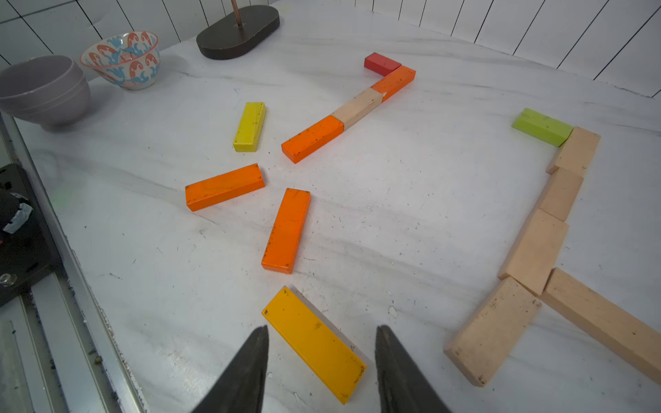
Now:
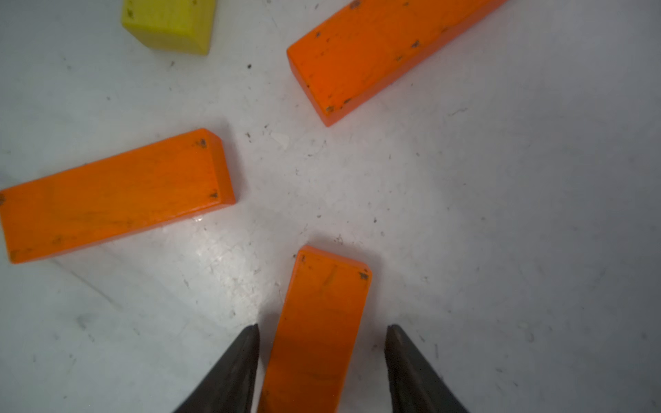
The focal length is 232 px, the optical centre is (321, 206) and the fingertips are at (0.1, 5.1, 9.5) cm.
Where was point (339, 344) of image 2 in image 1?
[300, 210]
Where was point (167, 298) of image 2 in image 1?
[237, 218]
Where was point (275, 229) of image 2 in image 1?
[278, 192]
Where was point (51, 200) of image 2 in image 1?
[204, 185]
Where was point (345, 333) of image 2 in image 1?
[302, 207]
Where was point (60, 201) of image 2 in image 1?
[207, 185]
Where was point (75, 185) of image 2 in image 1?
[213, 181]
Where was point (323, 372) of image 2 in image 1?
[294, 219]
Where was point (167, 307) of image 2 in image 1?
[237, 221]
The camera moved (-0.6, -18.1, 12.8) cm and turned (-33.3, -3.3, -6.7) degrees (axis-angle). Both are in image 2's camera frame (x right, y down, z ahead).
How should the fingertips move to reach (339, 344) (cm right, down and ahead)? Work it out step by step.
Same point in image 1: (300, 210)
Lens distortion: small
With the camera's turn undone = (300, 210) rotated by (33.3, 3.3, 6.7) degrees = (320, 58)
Shift in y = 58 - 344 = -286 px
Pixels from centre = 58 - 206 = -148 px
Depth = (focal length × move down - pixels from centre × move ahead) / shift = (232 × (-18.1) - (-148) × 12.8) / (-286) = (-4199.2 - (-1894.4)) / (-286) = -2304.8 / (-286) = 8.1 cm
Right of the camera ≈ 0.6 cm
Down from the camera ≈ 4.5 cm
From the fingertips = (right, down, depth) - fingertips = (0.6, 4.5, 8.1) - (0.1, 5.1, 9.5) = (0.5, -0.6, -1.4) cm
Between the fingers? maybe
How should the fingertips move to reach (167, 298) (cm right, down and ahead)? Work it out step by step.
Same point in image 1: (237, 218)
Lens distortion: small
With the camera's turn undone = (237, 218) rotated by (33.3, 3.3, 6.7) degrees = (247, 60)
Shift in y = 60 - 298 = -238 px
Pixels from centre = 60 - 206 = -146 px
Depth = (focal length × move down - pixels from centre × move ahead) / shift = (232 × (-18.1) - (-146) × 12.8) / (-238) = (-4199.2 - (-1868.8)) / (-238) = -2330.4 / (-238) = 9.8 cm
Right of the camera ≈ -6.5 cm
Down from the camera ≈ 3.6 cm
From the fingertips = (right, down, depth) - fingertips = (-6.5, 3.6, 9.8) - (0.1, 5.1, 9.5) = (-6.6, -1.5, 0.3) cm
Between the fingers? no
